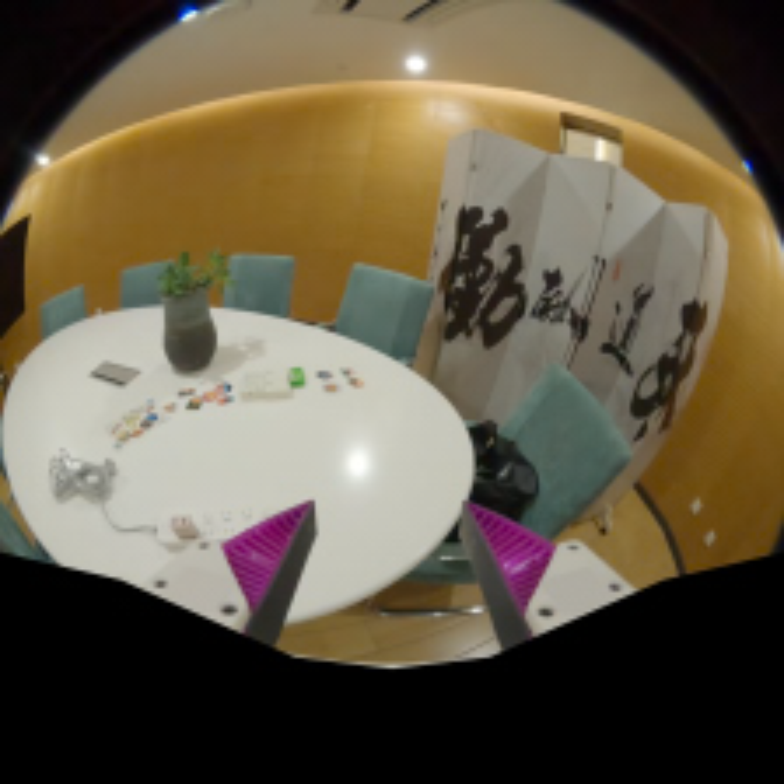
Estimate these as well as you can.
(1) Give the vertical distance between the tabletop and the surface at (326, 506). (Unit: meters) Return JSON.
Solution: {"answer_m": 0.000}
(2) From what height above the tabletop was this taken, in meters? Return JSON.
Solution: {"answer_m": 0.522}
